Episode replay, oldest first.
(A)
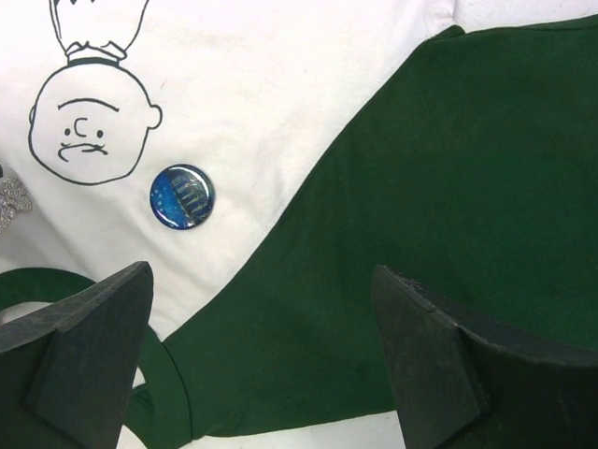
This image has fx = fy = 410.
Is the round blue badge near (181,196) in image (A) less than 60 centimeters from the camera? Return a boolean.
true

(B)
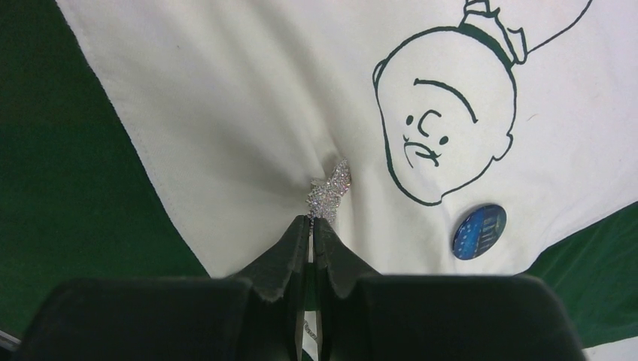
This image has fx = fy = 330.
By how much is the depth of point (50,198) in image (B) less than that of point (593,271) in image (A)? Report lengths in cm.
10.3

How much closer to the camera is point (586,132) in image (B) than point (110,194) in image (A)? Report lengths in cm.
7.0

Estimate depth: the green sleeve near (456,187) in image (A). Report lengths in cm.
24.8

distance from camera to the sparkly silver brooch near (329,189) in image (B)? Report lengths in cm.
16.2

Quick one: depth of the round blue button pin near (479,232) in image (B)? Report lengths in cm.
21.3

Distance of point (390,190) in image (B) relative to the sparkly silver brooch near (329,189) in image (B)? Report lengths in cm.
4.1

